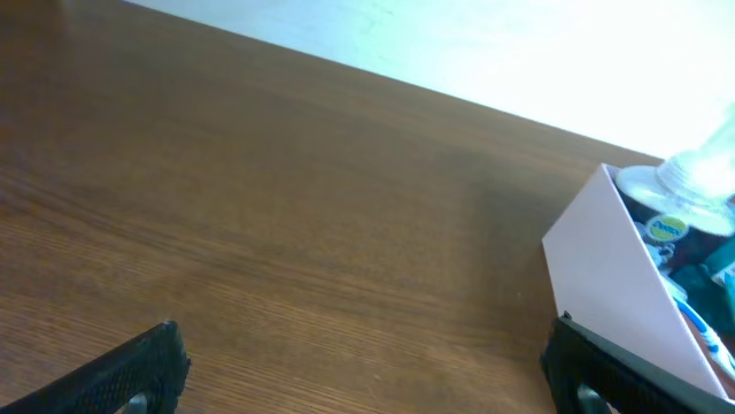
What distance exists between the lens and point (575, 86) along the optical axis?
1.767ft

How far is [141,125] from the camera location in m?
0.351

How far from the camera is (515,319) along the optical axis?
279 mm

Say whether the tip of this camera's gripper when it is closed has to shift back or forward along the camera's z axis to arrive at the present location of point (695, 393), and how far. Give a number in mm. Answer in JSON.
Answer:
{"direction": "back", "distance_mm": 36}

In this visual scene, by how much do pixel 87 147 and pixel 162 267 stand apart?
15.3 cm

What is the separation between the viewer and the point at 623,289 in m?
0.230

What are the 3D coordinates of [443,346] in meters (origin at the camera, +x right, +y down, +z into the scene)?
(0.050, 0.092, 0.248)

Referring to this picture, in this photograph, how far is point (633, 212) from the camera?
0.877ft

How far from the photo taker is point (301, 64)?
536 mm

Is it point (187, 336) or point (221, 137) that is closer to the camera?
point (187, 336)

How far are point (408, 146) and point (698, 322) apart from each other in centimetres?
29.6

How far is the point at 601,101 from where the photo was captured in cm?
54.5

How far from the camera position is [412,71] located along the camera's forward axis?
1.857ft

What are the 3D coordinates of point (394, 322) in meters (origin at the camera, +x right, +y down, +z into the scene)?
(0.017, 0.078, 0.253)

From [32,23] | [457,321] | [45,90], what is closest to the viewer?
[457,321]

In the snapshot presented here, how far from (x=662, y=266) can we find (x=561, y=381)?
10.19 inches

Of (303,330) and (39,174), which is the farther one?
(39,174)

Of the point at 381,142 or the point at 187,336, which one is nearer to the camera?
the point at 187,336

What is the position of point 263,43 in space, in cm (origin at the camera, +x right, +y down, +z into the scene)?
(-16.0, -25.1, 56.6)

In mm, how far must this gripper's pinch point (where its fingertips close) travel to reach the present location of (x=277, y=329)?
152

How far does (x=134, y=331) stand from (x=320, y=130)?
27.0 cm

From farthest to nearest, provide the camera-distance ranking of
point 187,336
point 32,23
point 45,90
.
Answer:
point 32,23 > point 45,90 > point 187,336

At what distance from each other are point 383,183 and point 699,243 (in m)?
0.250

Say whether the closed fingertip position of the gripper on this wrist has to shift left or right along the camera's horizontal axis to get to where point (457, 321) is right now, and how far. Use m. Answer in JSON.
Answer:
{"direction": "right", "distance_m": 0.064}

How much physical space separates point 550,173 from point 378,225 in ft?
0.875

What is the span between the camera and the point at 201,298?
234 millimetres

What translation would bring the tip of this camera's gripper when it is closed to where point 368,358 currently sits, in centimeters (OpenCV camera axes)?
(0.1, 5.9, 13.4)
